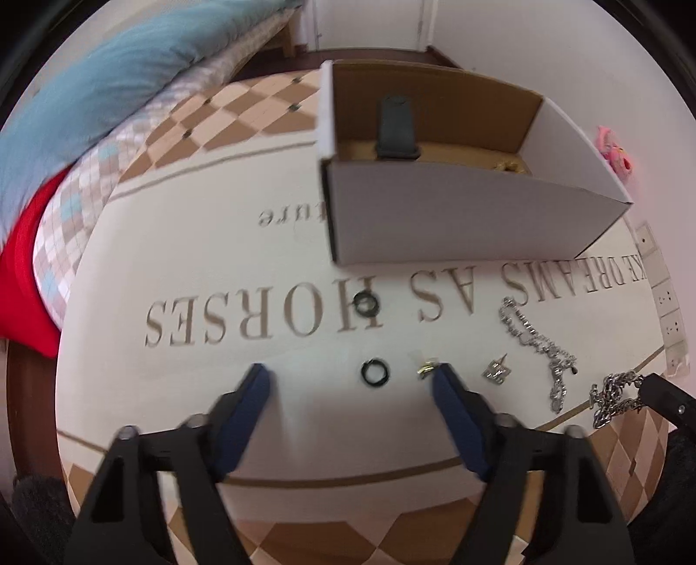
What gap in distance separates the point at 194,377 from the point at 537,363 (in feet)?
0.625

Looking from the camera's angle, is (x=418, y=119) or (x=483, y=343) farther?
(x=418, y=119)

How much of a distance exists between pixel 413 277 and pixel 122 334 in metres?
0.189

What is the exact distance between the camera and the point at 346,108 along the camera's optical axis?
15.9 cm

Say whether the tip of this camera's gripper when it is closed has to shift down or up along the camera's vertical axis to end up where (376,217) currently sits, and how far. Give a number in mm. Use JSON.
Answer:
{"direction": "up", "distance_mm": 67}

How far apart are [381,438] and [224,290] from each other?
4.47 inches

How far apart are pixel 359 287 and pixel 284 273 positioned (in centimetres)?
4.2

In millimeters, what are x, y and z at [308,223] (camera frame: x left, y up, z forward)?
(25, 43, 157)

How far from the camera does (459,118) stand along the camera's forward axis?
0.165 metres

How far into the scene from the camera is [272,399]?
0.117 meters

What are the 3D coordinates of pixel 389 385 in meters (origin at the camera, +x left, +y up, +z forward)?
(-0.018, -0.043, 0.120)

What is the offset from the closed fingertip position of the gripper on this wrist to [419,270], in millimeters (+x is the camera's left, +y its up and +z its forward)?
(-39, 49, 13)

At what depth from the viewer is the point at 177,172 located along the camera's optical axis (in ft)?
0.608

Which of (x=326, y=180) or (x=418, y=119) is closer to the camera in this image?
(x=326, y=180)

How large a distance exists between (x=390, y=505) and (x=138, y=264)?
21.7 cm

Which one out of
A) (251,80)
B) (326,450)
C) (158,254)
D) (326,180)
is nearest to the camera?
(326,180)

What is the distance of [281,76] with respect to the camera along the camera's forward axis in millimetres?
257

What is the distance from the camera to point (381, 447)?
109mm

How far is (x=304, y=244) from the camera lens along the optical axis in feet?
0.495

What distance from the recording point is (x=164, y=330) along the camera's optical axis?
0.130m

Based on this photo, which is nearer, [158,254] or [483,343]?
[483,343]

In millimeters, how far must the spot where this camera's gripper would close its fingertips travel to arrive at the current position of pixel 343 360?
7

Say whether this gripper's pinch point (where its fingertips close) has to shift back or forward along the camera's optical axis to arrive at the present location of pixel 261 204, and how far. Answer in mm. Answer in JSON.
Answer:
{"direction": "forward", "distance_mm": 33}

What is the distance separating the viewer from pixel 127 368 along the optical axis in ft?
0.392

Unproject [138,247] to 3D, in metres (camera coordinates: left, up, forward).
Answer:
(0.161, 0.036, 0.154)

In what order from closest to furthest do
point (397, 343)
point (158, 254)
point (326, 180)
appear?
point (326, 180)
point (397, 343)
point (158, 254)

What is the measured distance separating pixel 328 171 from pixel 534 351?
0.141 metres
